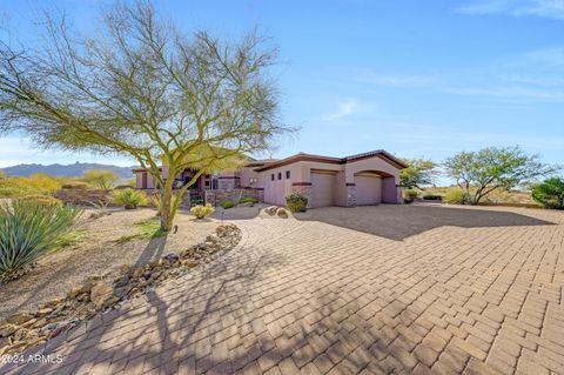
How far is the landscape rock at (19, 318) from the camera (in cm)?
277.7
